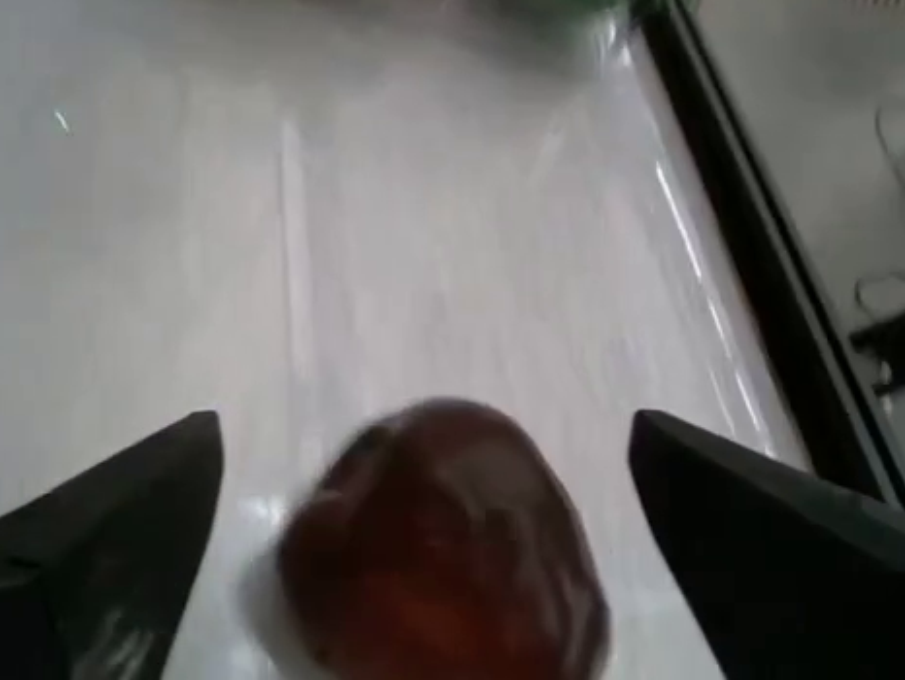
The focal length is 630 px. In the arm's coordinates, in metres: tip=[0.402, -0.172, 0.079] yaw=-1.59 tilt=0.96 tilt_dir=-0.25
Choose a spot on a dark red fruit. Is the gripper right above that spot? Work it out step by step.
Dark red fruit: pixel (443, 535)
Where the gripper would land: (364, 498)
Offset right in the picture ≈ 0.014 m
Offset up in the picture ≈ -0.009 m
Picture right, in the arm's axes = (cos(yaw), sin(yaw)) = (cos(-1.59), sin(-1.59)) = (-0.019, -1.000)
Picture up, in the arm's axes = (-sin(yaw), cos(yaw)) = (1.000, -0.019)
Move = offset right · picture right + offset up · picture up = 0.014 · (-0.019, -1.000) + (-0.009) · (1.000, -0.019) = (-0.009, -0.014) m
Target = tip + move = (0.402, -0.172) + (-0.009, -0.014) = (0.393, -0.186) m
Length of the move = √((-0.009)² + (-0.014)²) = 0.017 m
Lined up (within 0.02 m)? 0.017 < 0.02, so yes
